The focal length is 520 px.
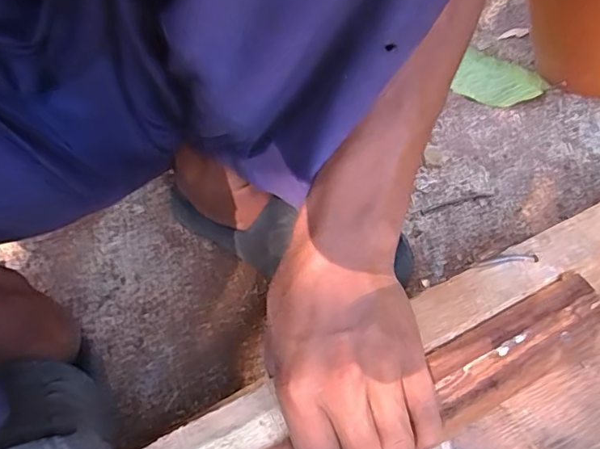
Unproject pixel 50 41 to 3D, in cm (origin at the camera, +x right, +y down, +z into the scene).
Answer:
(-13.7, -10.3, 31.9)

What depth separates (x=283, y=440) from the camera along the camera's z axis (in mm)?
280

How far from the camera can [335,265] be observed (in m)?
0.280

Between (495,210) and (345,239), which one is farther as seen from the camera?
(495,210)

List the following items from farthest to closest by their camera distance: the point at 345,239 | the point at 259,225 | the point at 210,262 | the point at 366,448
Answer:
the point at 210,262
the point at 259,225
the point at 345,239
the point at 366,448

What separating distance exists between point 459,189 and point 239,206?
0.219 metres

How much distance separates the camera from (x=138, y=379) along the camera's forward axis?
0.441 metres

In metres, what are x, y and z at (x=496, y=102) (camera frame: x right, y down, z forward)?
(0.235, -0.144, 0.590)

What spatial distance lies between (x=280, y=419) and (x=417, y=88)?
0.205 m

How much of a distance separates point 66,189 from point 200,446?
22.8 centimetres

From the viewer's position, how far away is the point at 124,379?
1.454 ft

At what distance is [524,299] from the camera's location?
304mm

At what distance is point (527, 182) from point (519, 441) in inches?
10.93

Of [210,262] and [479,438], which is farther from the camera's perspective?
[210,262]

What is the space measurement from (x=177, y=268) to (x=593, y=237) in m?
0.365

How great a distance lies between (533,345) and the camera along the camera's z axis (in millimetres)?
293

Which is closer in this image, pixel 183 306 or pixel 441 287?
pixel 441 287

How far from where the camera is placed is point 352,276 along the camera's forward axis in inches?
10.95

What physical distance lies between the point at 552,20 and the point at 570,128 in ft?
0.413

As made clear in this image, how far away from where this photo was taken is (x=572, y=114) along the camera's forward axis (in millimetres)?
551

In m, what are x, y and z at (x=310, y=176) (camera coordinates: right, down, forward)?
(0.008, -0.028, 0.312)

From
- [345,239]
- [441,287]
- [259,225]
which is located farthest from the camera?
[259,225]

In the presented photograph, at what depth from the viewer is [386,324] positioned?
270mm
